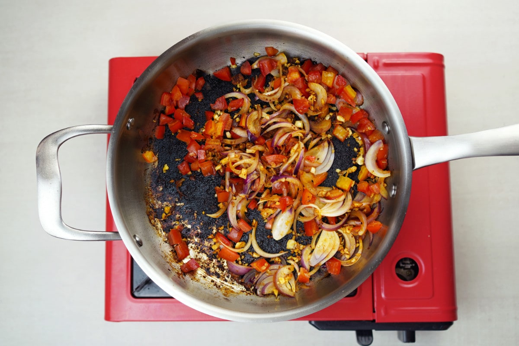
[request] Is the red stove body more distant from the camera than 20 cm?
Options: No | Yes
[reply] Yes
[request] Does the pan handle at pixel (54,185) sit beyond the 20 cm mark from the camera?
Options: Yes | No
[reply] Yes
[request] What's the z-distance of the onion slice at pixel (373,160) from the camera?
Options: 47.8 cm | 24.1 cm
[reply] 47.8 cm
[request] Has pixel (508,111) got more than 140 cm of space between it and the camera?
Options: No | Yes
[reply] No
[request] Depth reading at pixel (309,272)?
Options: 77.2 cm | 48.8 cm
[reply] 48.8 cm
[request] What is the distance between the camera and pixel (222,117)?
Options: 49.5 cm | 16.0 cm | 28.1 cm | 87.3 cm
[reply] 49.5 cm
